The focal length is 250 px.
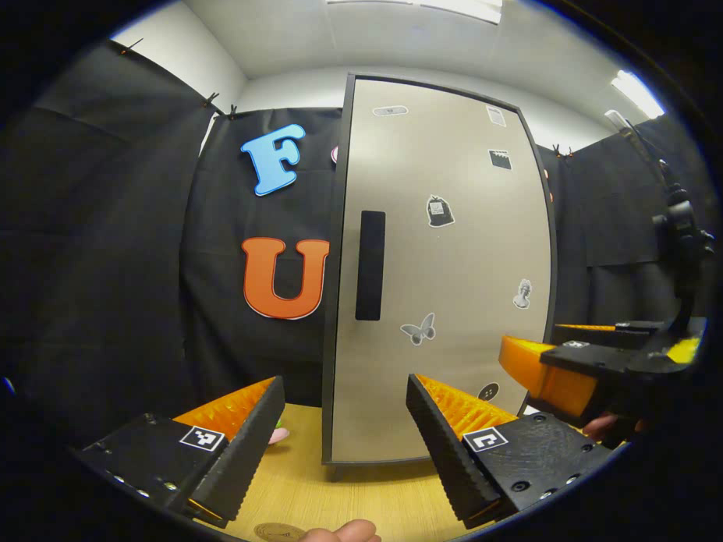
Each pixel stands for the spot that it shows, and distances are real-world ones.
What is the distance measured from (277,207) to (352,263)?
1.908 feet

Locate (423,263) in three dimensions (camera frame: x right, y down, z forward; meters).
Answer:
(0.075, -0.011, 0.294)

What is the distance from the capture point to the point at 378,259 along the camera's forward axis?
26.5cm

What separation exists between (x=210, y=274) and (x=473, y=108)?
86.6 centimetres

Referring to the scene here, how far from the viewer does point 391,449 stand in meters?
0.288

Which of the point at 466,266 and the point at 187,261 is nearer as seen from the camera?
the point at 466,266

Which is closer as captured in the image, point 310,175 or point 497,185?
point 497,185

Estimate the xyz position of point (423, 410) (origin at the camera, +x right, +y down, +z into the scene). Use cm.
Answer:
(3.4, 8.6, 11.3)

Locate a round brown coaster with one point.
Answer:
(278, 532)

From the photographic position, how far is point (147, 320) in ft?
1.808

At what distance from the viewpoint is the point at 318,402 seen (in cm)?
68.4

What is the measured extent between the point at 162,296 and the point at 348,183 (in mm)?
732

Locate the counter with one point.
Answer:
(340,497)

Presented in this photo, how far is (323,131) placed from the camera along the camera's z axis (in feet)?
2.630

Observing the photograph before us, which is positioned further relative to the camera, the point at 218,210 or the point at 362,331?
the point at 218,210

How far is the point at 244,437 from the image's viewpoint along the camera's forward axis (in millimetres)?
71

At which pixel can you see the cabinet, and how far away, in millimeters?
[441, 299], 293 millimeters

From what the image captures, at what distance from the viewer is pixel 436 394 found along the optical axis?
11.8 cm

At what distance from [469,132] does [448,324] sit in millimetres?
332

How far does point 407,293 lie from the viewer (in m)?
0.292
